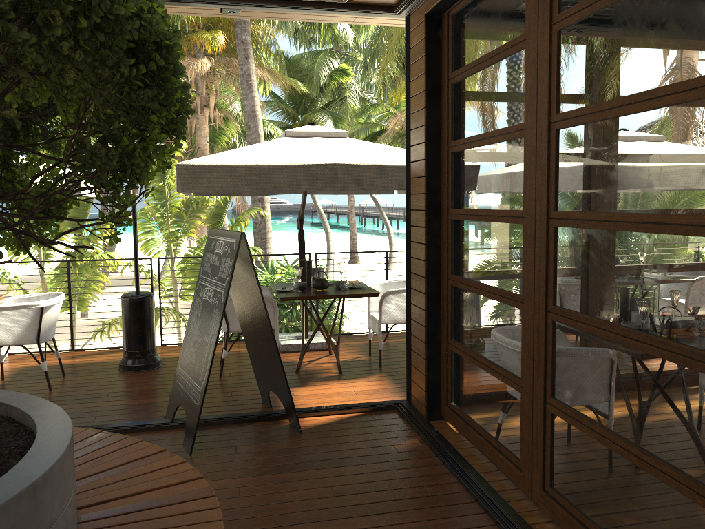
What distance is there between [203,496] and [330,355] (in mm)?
4126

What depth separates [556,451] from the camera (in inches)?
116

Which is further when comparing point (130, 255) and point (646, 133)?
point (130, 255)

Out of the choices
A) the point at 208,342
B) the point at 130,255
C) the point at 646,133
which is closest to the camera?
the point at 646,133

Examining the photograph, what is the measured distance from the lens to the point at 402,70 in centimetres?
2515

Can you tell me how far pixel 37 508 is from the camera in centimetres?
164

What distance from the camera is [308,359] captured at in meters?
6.16

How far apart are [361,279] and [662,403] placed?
26580 millimetres

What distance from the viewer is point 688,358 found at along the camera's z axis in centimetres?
208

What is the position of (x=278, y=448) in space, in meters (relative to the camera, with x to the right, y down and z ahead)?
(-0.48, 1.26, 3.93)

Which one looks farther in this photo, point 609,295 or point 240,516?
point 240,516

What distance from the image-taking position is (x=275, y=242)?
203 ft

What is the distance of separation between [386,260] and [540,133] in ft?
14.4

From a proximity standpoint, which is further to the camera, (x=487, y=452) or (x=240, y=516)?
(x=487, y=452)

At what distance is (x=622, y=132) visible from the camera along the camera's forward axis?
2392 millimetres

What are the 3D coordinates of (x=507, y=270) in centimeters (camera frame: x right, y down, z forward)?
(86, 10, 339)

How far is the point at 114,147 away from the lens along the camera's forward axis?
1.34 metres

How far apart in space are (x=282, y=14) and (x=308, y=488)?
330 centimetres

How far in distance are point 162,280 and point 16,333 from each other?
843cm

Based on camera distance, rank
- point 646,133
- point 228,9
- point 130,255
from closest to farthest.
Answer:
point 646,133 → point 228,9 → point 130,255

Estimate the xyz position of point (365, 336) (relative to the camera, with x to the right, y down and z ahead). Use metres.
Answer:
(0.16, 0.98, 7.17)

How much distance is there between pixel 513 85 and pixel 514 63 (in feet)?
0.36

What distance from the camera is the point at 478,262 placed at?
3.76 metres
